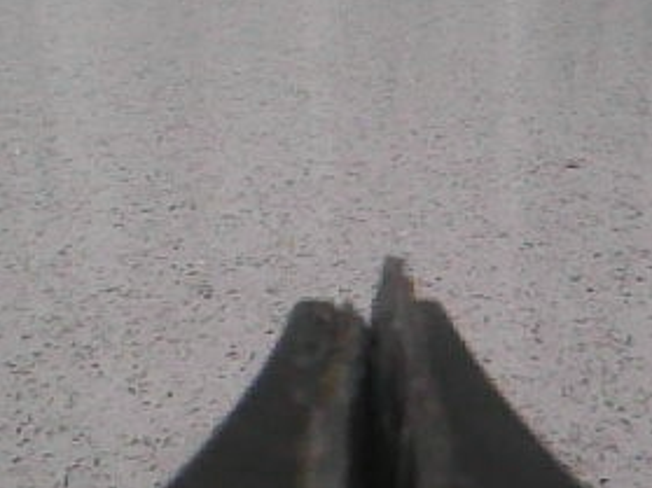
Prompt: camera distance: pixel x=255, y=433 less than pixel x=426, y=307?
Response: yes

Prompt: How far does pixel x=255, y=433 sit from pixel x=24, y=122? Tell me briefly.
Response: That's roughly 40.6 cm.

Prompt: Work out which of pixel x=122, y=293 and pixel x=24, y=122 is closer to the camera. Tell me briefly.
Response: Looks like pixel x=122, y=293.

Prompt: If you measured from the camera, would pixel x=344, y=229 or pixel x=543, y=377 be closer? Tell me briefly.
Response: The nearer one is pixel x=543, y=377.

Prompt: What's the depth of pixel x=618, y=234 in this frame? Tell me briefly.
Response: 37.1 cm, roughly.

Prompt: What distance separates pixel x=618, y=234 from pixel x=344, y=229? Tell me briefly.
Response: approx 8.9 cm

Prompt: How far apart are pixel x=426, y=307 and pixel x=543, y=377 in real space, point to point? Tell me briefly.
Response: Roughly 19.0 cm.

